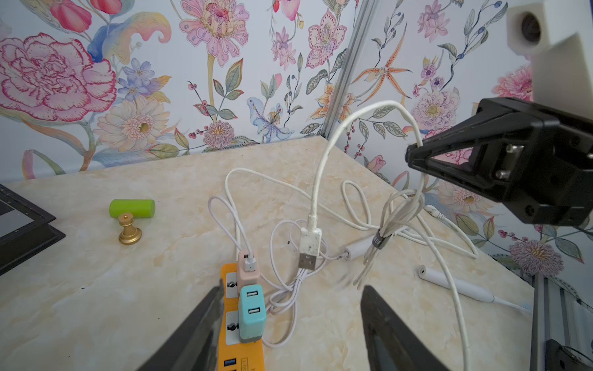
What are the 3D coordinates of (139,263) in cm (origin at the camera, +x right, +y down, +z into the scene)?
(-22.7, 11.4, 30.6)

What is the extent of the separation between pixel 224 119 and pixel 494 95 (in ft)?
2.289

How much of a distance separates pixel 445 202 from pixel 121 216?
79.7 cm

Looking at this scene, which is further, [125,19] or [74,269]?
[125,19]

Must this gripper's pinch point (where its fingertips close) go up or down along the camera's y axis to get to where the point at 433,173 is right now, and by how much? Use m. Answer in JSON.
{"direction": "up", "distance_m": 0.056}

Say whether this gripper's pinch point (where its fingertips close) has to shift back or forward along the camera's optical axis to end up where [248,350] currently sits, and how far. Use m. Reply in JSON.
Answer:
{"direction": "forward", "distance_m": 0.137}

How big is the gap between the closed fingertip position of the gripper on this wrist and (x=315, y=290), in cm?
27.7

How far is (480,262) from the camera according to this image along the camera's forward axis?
1.609 ft

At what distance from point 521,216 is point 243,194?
428 mm

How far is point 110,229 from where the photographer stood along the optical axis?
1.093ft

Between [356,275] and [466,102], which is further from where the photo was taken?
[466,102]

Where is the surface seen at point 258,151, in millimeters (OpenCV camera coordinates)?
(-106, -82, 635)

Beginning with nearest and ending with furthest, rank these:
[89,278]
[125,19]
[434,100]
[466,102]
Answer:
[89,278] → [125,19] → [466,102] → [434,100]

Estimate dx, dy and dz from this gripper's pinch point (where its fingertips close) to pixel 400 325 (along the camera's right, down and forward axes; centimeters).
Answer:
(3.6, -0.4, -2.4)

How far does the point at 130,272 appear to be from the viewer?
293 millimetres

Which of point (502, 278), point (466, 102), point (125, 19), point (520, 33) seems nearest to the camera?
point (520, 33)

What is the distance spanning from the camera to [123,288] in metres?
0.277

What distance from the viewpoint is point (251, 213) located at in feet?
1.432

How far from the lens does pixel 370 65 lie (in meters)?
0.728

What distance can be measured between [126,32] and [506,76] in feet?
2.667

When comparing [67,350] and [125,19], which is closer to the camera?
[67,350]

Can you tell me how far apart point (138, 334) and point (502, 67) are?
84.0 cm

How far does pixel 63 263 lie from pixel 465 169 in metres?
0.490

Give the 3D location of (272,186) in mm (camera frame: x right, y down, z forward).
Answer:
(-54, 13, 524)

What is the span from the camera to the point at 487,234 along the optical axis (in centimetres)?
57.9

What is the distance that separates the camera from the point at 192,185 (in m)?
0.454

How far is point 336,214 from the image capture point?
1.598 ft
